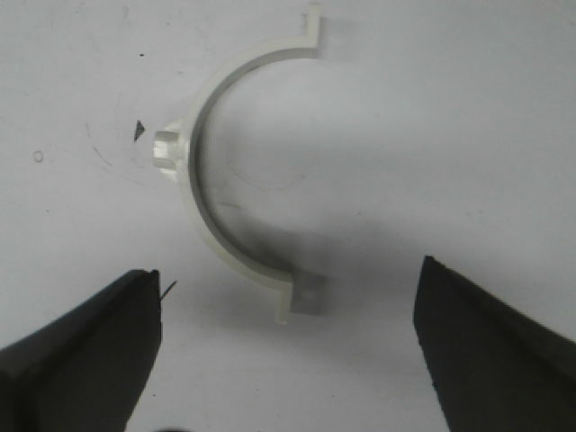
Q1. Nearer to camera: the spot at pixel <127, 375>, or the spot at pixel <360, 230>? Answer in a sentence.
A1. The spot at pixel <127, 375> is closest.

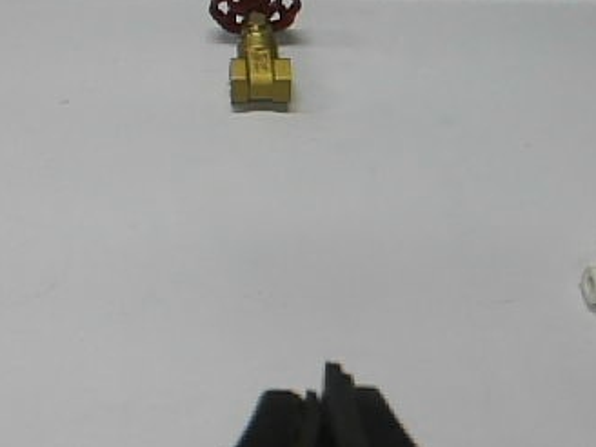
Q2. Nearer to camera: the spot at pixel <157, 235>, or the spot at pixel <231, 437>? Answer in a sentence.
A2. The spot at pixel <231, 437> is closest.

